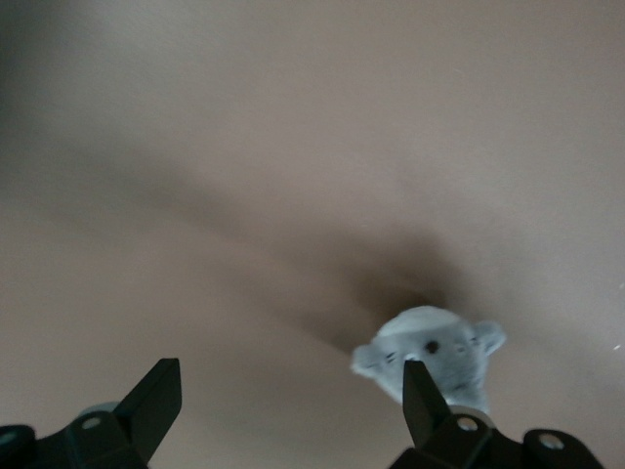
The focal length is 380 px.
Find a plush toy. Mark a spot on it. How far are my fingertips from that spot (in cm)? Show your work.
Where the fingertips would meet: pixel (291, 381), depth ~ 16.4 cm
Plush toy: pixel (454, 347), depth ~ 30.2 cm
Forward = object depth - fingertip depth = 30.2 - 16.4 = 13.8 cm
Right of the fingertips ~ 12.2 cm
Down from the fingertips ~ 2.5 cm
Straight-line distance = sqrt(forward**2 + right**2 + down**2) = sqrt(13.8**2 + 12.2**2 + 2.5**2) = 18.6 cm
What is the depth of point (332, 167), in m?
0.300
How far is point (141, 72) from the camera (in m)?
0.266
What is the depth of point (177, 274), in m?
0.306
